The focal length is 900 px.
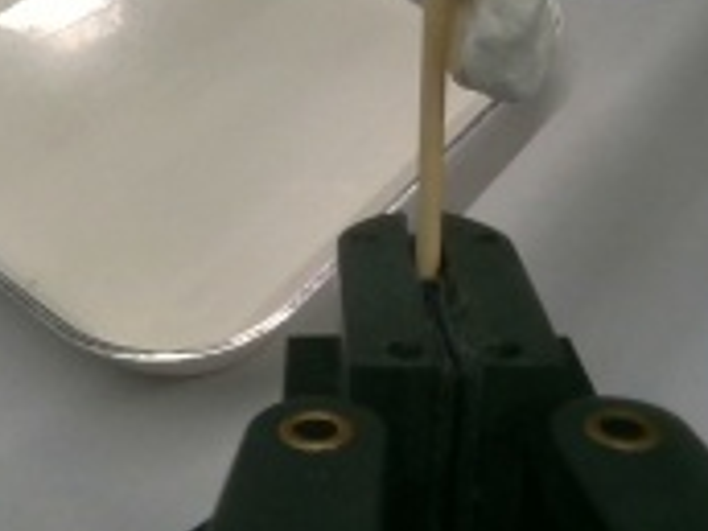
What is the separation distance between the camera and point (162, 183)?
0.197 m

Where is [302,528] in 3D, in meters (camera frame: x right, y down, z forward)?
(-0.004, 0.018, 0.062)

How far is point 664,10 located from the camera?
0.252 meters

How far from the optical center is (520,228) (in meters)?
0.200

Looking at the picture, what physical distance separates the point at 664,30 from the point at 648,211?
69 mm

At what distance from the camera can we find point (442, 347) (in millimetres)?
86

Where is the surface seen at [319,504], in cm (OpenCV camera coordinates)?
(-0.3, 1.7, 6.4)

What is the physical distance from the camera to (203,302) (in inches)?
7.07

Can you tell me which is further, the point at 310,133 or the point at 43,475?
the point at 310,133

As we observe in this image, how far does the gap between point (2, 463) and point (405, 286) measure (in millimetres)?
99

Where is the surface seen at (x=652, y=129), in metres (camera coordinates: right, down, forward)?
(0.073, -0.034, 0.222)

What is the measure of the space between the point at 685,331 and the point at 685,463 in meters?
0.126

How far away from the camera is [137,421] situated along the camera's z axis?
0.165m

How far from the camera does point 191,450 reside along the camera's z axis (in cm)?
16.2

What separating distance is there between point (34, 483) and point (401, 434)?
99 millimetres

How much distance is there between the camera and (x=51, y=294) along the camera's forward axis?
0.178 meters

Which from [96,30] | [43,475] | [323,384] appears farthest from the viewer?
[96,30]

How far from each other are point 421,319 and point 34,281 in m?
0.116

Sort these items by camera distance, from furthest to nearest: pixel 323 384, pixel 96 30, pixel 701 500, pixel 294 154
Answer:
pixel 96 30 > pixel 294 154 > pixel 323 384 > pixel 701 500

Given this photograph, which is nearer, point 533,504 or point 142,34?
point 533,504

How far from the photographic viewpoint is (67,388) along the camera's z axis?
0.550ft

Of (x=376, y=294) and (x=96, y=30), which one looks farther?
(x=96, y=30)

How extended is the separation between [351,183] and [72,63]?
0.257 feet
